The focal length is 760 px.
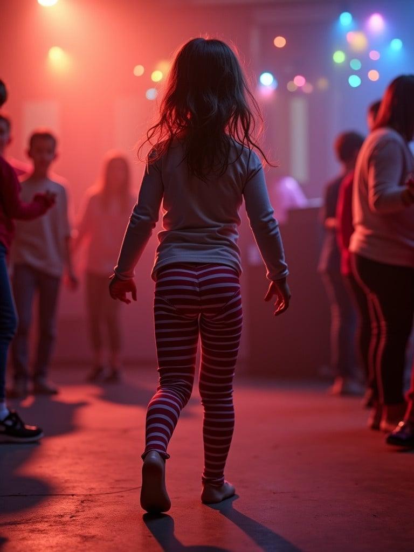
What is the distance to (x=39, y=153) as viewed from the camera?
15.3ft

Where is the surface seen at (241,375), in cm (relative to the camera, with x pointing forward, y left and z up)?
(605, -27, -79)

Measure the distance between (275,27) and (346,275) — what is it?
543 cm

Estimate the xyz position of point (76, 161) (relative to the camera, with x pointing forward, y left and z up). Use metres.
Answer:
(7.68, 1.32, 1.15)

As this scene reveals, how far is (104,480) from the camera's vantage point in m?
2.39

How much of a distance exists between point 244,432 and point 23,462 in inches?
42.2

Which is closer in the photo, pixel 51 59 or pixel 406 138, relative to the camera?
pixel 406 138

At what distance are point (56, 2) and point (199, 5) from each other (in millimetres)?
1423

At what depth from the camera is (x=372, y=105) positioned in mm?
3895

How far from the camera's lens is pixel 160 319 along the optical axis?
2.07 metres

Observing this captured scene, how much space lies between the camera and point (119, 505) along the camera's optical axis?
2.07 metres

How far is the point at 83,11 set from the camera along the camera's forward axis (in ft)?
24.3

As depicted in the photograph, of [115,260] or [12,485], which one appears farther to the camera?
[115,260]

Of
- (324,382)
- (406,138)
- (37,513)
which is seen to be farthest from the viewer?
(324,382)

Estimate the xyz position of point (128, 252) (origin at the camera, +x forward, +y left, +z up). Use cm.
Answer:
(211, 22, 7)

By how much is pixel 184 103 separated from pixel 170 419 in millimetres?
865

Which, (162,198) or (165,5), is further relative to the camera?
(165,5)

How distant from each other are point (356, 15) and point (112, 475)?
6664 millimetres

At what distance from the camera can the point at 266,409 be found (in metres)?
4.13

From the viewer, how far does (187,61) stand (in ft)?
6.97

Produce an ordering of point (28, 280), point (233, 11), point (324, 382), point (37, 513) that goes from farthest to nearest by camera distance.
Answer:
point (233, 11), point (324, 382), point (28, 280), point (37, 513)

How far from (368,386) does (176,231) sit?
2.35 metres

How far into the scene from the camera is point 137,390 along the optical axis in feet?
16.6
